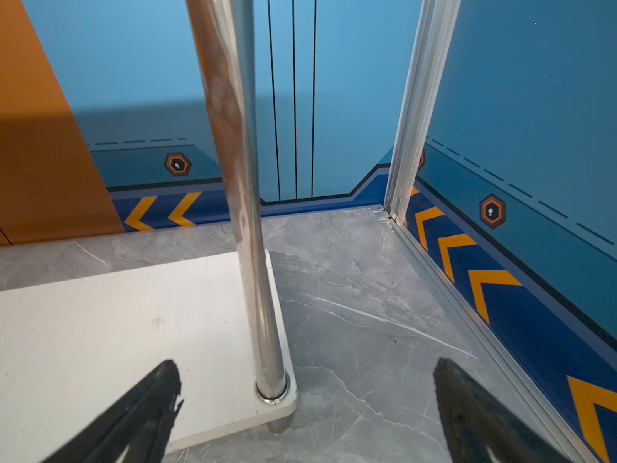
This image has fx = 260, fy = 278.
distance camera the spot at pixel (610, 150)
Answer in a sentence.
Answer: Along the camera's viewing axis, the spot at pixel (610, 150) is 24.8 cm out.
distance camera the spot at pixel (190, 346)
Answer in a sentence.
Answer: Along the camera's viewing axis, the spot at pixel (190, 346) is 25.6 cm out.
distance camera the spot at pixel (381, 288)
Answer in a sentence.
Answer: Along the camera's viewing axis, the spot at pixel (381, 288) is 40.3 cm out.
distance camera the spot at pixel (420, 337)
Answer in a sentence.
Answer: Along the camera's viewing axis, the spot at pixel (420, 337) is 34.1 cm out.
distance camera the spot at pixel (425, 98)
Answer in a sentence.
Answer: Along the camera's viewing axis, the spot at pixel (425, 98) is 47.3 cm out.
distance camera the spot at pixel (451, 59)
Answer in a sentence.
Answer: Along the camera's viewing axis, the spot at pixel (451, 59) is 42.0 cm out.
